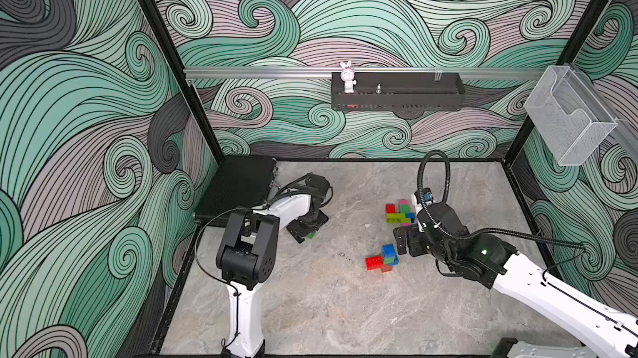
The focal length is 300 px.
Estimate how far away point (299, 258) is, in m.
0.960
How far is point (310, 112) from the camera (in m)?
1.114
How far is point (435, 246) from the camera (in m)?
0.604
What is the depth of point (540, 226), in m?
1.079
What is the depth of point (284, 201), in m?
0.658
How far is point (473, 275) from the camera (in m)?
0.510
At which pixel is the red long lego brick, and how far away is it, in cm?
(374, 262), 88.6 cm
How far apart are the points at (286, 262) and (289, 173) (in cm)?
38.2
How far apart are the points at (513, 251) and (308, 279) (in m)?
0.598
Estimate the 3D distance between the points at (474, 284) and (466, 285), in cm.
2.6
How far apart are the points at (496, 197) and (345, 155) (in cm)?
60.1
